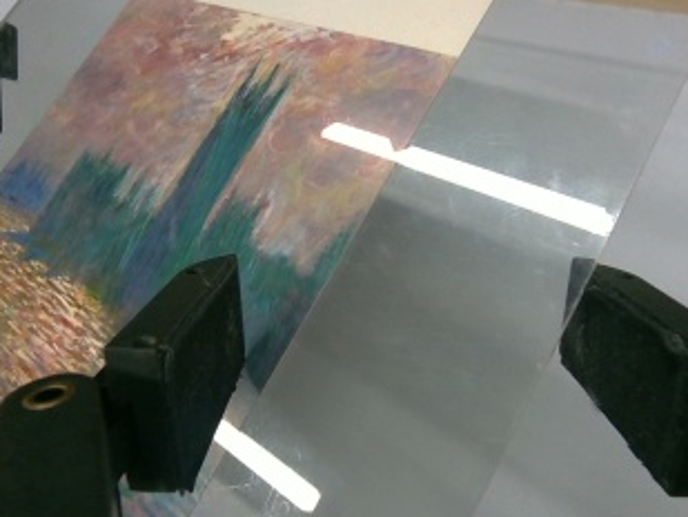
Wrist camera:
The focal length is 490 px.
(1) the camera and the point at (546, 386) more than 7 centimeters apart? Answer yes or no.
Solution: yes
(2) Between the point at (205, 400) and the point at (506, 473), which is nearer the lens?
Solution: It looks like the point at (205, 400) is nearer.
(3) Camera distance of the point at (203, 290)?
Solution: About 8.1 centimeters.
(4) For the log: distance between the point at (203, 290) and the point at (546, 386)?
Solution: My estimate is 11.7 centimeters.
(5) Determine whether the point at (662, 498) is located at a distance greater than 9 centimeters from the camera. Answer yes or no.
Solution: yes
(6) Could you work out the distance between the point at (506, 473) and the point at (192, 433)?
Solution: About 10.9 centimeters apart.
